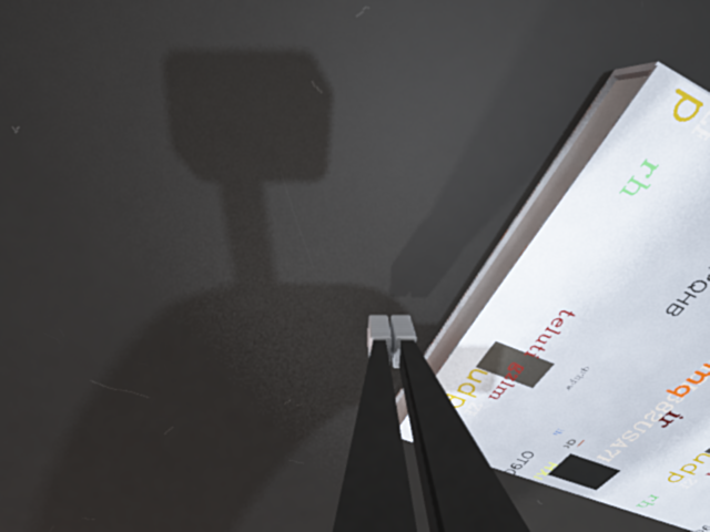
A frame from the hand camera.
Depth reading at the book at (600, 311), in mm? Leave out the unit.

118

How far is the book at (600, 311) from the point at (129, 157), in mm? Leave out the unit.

179

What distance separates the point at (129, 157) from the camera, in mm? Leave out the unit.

114

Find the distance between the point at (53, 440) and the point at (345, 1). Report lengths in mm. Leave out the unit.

254

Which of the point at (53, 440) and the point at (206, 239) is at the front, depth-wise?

point at (206, 239)

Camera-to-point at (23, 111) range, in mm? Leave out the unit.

108

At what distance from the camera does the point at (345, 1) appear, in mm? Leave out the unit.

94

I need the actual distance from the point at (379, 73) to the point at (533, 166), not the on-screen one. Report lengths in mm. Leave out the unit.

62

